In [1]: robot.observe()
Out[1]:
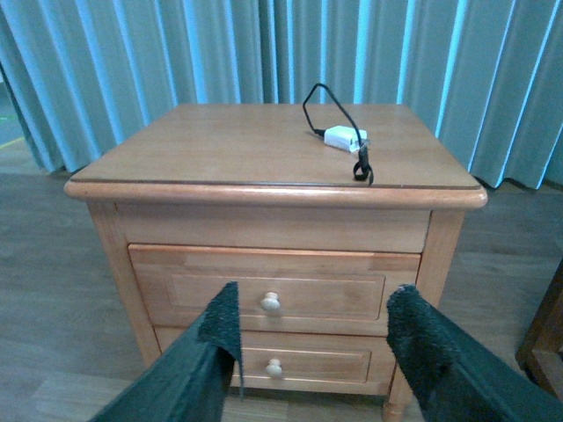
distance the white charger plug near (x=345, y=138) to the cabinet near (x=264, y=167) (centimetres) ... 12
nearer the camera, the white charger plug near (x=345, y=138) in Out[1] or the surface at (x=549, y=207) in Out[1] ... white charger plug near (x=345, y=138) in Out[1]
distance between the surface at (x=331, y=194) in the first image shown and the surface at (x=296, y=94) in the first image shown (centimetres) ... 109
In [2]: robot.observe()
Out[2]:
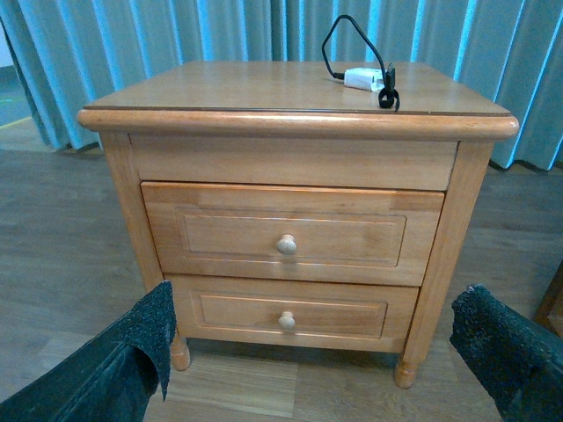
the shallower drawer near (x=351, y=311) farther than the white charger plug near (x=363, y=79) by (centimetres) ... 7
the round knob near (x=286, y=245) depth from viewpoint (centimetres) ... 44
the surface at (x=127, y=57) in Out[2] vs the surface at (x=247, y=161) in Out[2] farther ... surface at (x=127, y=57) in Out[2]
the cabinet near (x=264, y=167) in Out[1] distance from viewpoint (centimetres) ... 43
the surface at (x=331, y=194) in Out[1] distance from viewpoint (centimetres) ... 38
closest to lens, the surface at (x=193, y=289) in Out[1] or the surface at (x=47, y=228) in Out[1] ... surface at (x=193, y=289) in Out[1]
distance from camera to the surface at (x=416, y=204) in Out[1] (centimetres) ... 38
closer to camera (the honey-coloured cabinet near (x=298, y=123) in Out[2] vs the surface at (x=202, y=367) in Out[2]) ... honey-coloured cabinet near (x=298, y=123) in Out[2]
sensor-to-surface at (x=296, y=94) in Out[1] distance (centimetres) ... 137
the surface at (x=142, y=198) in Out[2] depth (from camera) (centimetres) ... 46
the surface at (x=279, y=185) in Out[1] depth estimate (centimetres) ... 39
